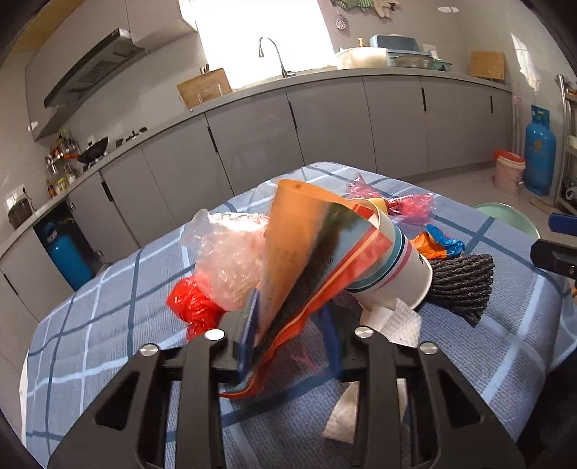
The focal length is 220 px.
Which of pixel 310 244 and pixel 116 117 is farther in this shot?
pixel 116 117

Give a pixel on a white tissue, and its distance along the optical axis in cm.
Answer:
[397,321], 13.8 cm

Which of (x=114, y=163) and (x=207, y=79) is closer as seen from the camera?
(x=114, y=163)

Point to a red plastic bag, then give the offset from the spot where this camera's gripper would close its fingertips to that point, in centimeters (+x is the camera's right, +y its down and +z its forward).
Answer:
[195,307], offset (-7.9, 2.7, 4.6)

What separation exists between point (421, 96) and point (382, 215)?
1.40 meters

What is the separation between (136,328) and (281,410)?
21.0 centimetres

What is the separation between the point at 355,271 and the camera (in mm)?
85

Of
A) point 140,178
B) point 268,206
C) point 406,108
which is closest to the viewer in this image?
point 268,206

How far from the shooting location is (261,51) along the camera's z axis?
1007mm

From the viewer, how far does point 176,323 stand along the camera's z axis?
214 mm

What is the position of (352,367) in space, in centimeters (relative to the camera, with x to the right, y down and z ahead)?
(2.2, 4.4, 6.4)

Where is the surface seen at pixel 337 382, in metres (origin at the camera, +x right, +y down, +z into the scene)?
(0.037, 0.106, 0.133)

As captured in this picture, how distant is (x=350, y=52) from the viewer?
34.27 inches

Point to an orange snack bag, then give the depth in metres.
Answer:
(299,253), 0.088 metres

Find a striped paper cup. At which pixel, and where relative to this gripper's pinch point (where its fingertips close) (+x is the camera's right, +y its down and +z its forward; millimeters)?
(393, 274), offset (68, -11, -2)

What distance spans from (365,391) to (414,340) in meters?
0.11

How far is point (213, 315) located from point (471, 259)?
228mm

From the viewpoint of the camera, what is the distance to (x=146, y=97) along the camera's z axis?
1256 millimetres

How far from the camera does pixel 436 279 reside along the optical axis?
15.1 centimetres

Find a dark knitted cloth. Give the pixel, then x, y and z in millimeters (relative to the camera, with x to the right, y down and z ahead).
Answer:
(462, 281), at (142, 36, 136)

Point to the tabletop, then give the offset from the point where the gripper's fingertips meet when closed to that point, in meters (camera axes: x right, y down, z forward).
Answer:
[108,307], offset (-0.286, 0.079, 0.131)

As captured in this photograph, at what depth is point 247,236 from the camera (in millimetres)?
153

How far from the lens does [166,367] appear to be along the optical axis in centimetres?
6.0
